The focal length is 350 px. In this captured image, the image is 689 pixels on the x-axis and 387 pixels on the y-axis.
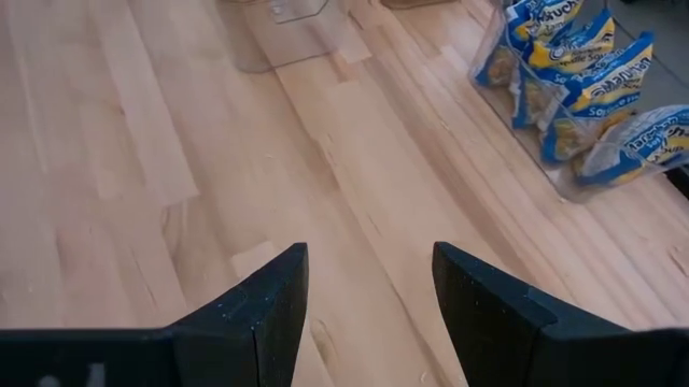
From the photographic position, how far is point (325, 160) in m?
0.40

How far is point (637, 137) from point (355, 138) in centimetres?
29.3

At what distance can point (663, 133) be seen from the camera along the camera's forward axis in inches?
13.78

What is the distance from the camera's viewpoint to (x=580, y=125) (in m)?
0.40

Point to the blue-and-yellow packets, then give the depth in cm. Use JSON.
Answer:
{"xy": [582, 87], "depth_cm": 36.2}

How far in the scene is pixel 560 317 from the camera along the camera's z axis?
61 mm

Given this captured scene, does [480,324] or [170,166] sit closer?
[480,324]

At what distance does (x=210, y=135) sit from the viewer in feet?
1.31

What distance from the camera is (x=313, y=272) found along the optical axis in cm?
34.5

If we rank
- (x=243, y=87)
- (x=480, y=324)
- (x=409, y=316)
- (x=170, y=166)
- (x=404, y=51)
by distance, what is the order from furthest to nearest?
(x=404, y=51) > (x=243, y=87) > (x=170, y=166) > (x=409, y=316) > (x=480, y=324)

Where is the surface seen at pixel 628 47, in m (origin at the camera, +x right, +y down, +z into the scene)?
(0.327, -0.170, 0.393)

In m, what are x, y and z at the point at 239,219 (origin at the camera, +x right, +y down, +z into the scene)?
(-0.106, 0.025, 0.360)

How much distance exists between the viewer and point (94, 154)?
375 mm

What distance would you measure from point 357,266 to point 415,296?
64 mm

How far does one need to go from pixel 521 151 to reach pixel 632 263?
17.3cm

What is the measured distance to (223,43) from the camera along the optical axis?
462 millimetres

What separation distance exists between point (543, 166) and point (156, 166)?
1.481 ft

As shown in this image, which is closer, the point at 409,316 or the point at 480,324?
the point at 480,324
